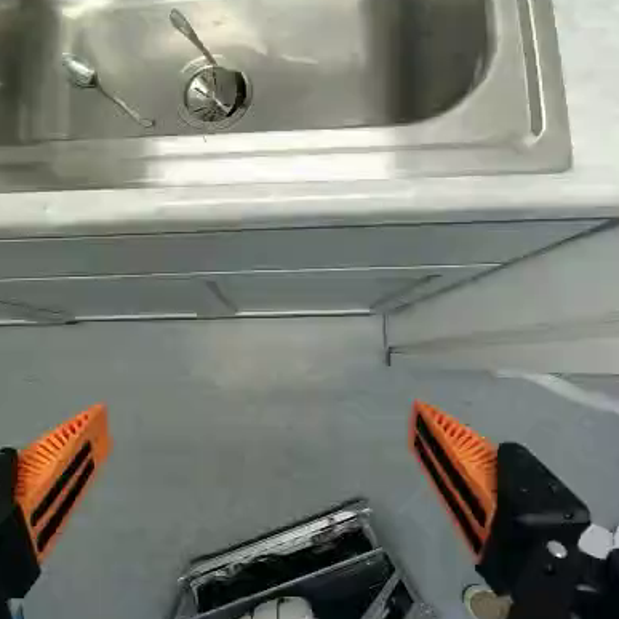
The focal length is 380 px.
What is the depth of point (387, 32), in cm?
51.3
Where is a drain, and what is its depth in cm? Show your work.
Location: (218, 91)
Endpoints: (183, 94), (250, 97)
Size in pixels = sqrt((250 - 183)**2 + (97 - 94)**2) = 67 px
Physical size ~ 9.8 cm
Distance = focal length * physical size / size in pixels = 380 * 9.8 / 67 = 55.6 cm
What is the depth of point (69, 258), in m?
0.415
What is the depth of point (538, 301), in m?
0.454
